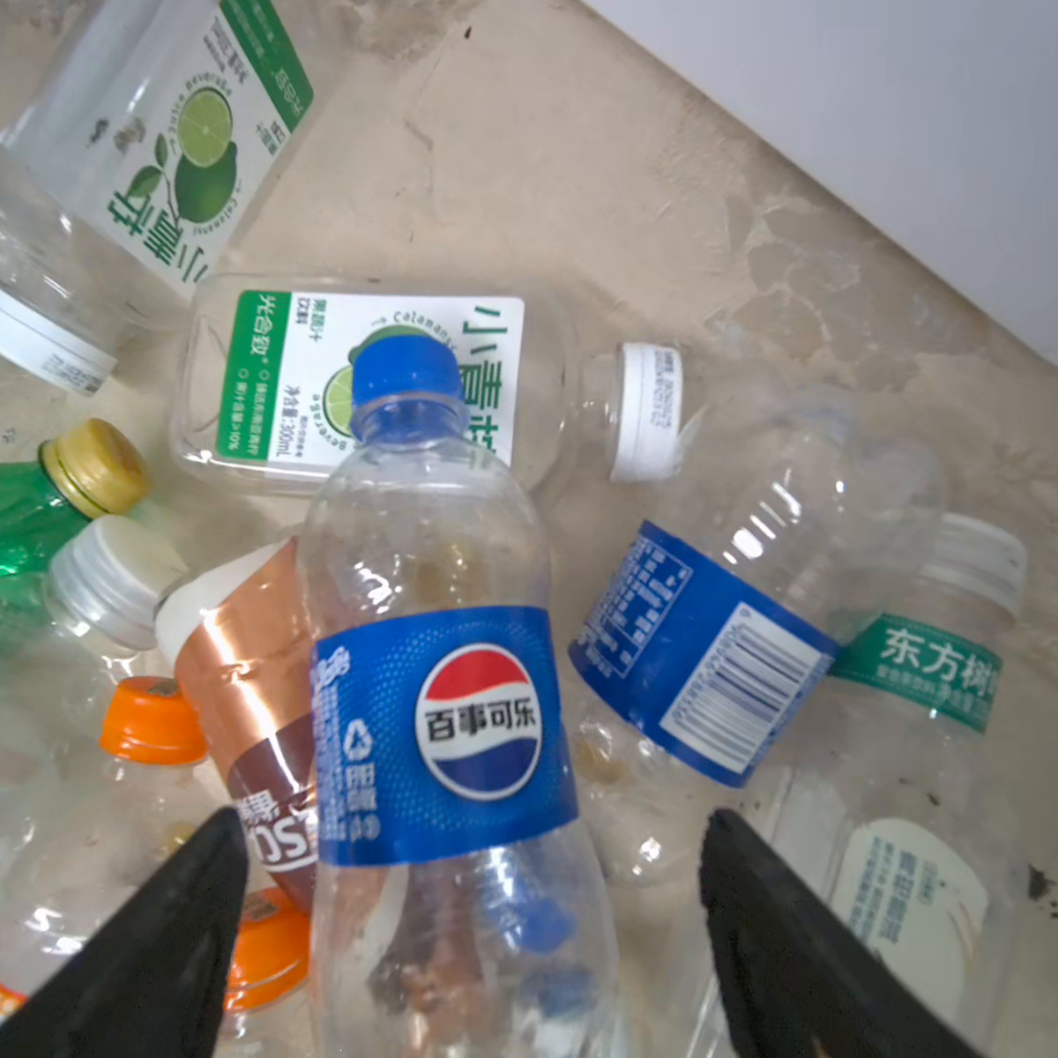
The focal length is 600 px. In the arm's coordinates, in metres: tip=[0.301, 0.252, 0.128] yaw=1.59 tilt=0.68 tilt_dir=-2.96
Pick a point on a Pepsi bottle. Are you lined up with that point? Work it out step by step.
Pepsi bottle: at (445, 733)
Where the gripper would land if lowered vertically: (479, 838)
Offset right in the image ≈ -0.006 m
Offset up in the image ≈ 0.016 m
Image right, in the arm's axes = (cos(yaw), sin(yaw)) = (cos(1.59), sin(1.59)) = (-0.019, 1.000)
Image up, in the arm's axes = (-sin(yaw), cos(yaw)) = (-1.000, -0.019)
Move = offset right * image right + offset up * image up = -0.006 * (-0.019, 1.000) + 0.016 * (-1.000, -0.019) = (-0.016, -0.006) m
New position = tip + move = (0.301, 0.252) + (-0.016, -0.006) = (0.285, 0.246) m
Length of the move = sqrt((-0.016)^2 + (-0.006)^2) = 0.017 m
Lined up (within 0.02 m)? 0.017 < 0.02, so yes
